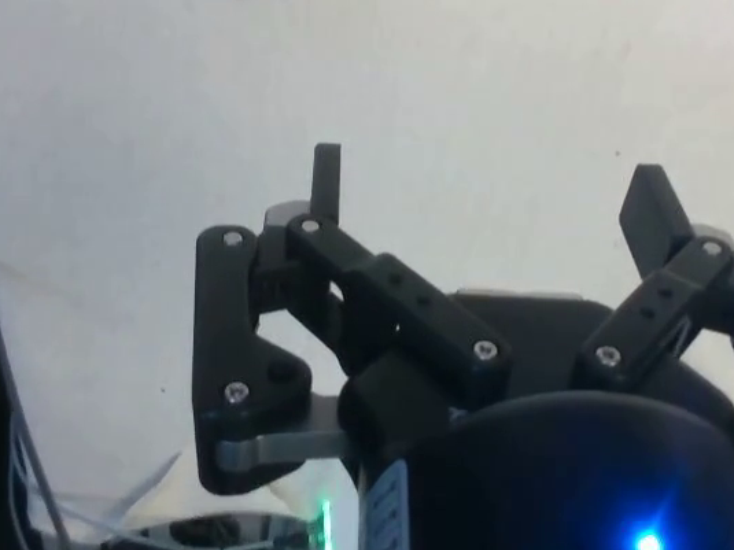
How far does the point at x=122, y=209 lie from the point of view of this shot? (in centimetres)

58.2 cm from the camera.

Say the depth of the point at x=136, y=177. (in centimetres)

It's roughly 56.5 cm from the lens.

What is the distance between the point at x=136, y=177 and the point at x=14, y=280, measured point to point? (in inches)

approx 5.4 in

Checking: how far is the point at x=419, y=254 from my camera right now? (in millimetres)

The camera is 624 mm from the point at x=419, y=254.

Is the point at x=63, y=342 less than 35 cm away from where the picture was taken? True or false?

false

